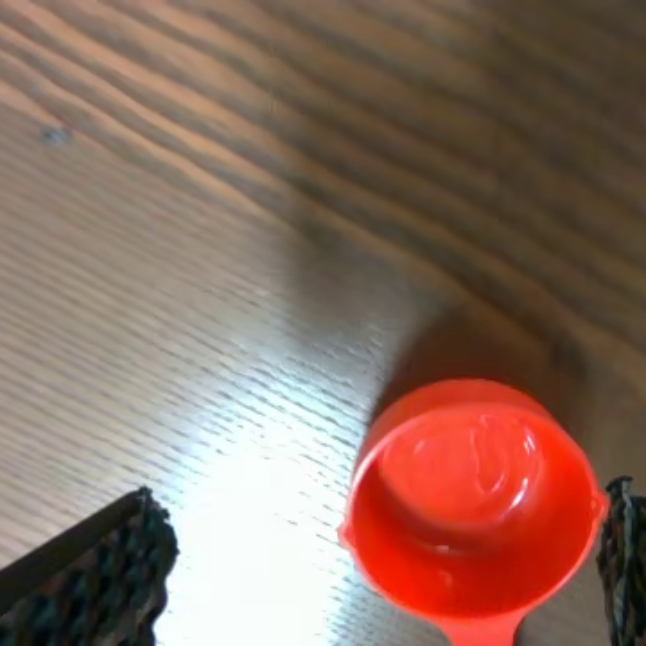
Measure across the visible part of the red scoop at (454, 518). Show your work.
Actual size ~ 6.5 cm
Edges: (386, 595), (548, 415)
Apparent size = sqrt((548 - 386)**2 + (595 - 415)**2) = 242 px
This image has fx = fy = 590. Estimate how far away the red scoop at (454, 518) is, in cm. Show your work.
Depth = focal length * actual size / apparent size = 590 * 6.5 / 242 = 15.8 cm
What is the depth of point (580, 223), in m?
0.168
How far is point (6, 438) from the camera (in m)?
0.178
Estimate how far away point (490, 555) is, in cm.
17.2
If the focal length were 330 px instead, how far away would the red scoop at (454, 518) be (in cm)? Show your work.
Depth = focal length * actual size / apparent size = 330 * 6.5 / 242 = 8.9 cm
